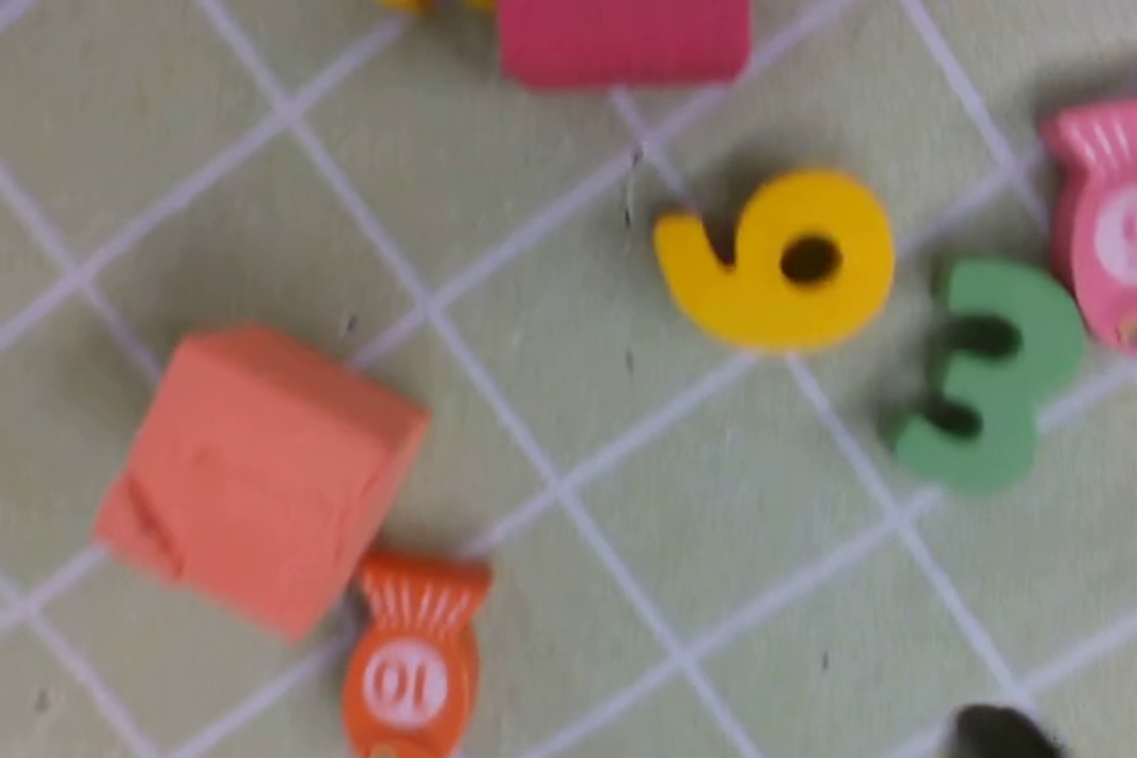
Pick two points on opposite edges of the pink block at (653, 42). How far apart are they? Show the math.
Actual size: about 3.5 cm
Opposite edges: (501, 42), (749, 42)
Size in pixels = 749 - 501 = 248 px
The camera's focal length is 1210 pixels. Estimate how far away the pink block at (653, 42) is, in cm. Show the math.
Depth = focal length * actual size / size in pixels = 1210 * 3.5 / 248 = 17.1 cm
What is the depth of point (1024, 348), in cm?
20.5
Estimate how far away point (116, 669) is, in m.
0.232
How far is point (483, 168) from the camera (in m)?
0.211
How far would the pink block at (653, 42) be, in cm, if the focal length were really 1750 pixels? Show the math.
Depth = focal length * actual size / size in pixels = 1750 * 3.5 / 248 = 24.7 cm
